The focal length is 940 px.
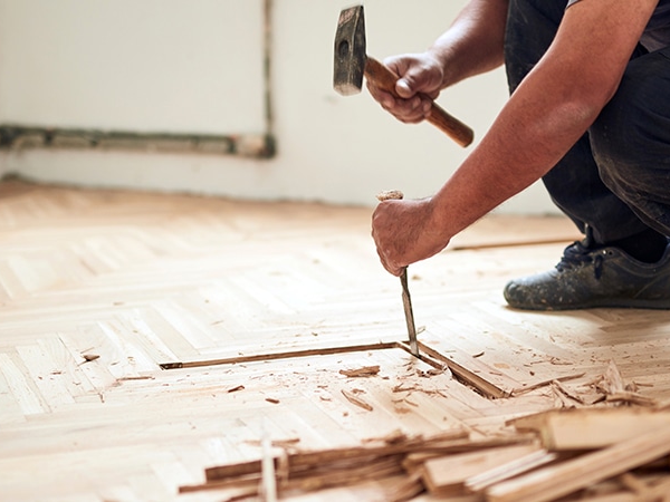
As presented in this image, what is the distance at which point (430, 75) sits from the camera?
185 cm

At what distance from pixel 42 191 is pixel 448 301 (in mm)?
2157

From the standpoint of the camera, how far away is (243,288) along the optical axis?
7.49ft

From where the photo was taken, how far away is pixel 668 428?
1.15 metres

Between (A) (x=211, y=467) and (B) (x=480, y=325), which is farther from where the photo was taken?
(B) (x=480, y=325)

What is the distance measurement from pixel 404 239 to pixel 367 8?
73.7 inches

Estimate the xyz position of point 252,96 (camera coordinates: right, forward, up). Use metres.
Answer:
(-0.31, 3.54, 0.58)

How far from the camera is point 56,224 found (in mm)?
3086

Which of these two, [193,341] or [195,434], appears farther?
[193,341]

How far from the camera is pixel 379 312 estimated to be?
6.69ft

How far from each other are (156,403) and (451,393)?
0.48 metres

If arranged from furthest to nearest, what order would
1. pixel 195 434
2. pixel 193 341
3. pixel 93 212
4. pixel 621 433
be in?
pixel 93 212, pixel 193 341, pixel 195 434, pixel 621 433

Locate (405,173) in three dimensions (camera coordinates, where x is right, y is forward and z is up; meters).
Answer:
(0.25, 3.35, 0.28)

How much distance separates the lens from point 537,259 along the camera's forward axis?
2.55m

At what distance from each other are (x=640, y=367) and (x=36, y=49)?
2937 mm

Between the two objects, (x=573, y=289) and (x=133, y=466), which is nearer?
(x=133, y=466)

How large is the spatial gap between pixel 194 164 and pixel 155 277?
1.34m

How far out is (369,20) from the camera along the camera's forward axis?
127 inches

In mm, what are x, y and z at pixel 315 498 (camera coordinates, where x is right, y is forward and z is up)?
(-25, 1189, -313)

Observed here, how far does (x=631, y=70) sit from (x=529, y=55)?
1.25 feet

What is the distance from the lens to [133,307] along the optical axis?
2114mm

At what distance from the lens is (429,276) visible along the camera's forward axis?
235 cm

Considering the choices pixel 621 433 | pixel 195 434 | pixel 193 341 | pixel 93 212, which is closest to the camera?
pixel 621 433
